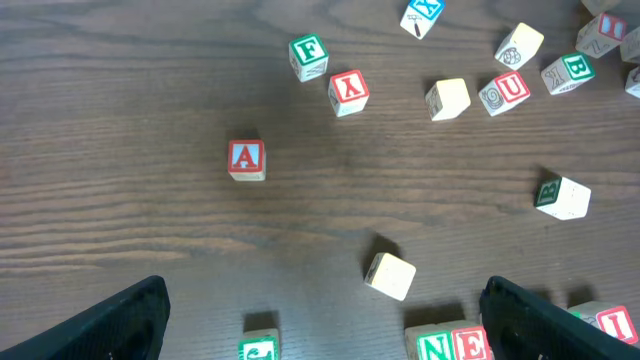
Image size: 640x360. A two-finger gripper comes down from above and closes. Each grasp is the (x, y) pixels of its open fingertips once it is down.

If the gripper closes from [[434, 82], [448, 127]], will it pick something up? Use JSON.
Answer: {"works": true}

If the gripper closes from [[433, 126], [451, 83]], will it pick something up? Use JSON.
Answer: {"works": true}

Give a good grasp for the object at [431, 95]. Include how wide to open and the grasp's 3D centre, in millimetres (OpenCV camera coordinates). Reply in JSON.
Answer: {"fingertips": [[431, 79], [455, 130]], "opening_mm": 61, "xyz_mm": [127, -79, 341]}

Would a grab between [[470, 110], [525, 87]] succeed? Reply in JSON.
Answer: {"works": true}

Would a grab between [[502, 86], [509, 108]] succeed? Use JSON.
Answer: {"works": false, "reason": "too_narrow"}

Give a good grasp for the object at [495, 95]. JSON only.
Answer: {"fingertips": [[465, 84], [523, 122]]}

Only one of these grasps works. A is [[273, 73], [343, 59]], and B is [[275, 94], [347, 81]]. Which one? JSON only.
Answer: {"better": "A", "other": "slips"}

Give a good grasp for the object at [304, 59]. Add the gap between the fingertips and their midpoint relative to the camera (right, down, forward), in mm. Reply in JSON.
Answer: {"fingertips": [[284, 73], [330, 56]], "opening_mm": 52, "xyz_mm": [-15, -121, 338]}

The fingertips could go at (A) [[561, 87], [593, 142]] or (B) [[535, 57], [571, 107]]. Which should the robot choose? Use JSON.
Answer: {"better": "B", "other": "finger_hits_object"}

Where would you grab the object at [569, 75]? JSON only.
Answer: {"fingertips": [[555, 56], [572, 102]]}

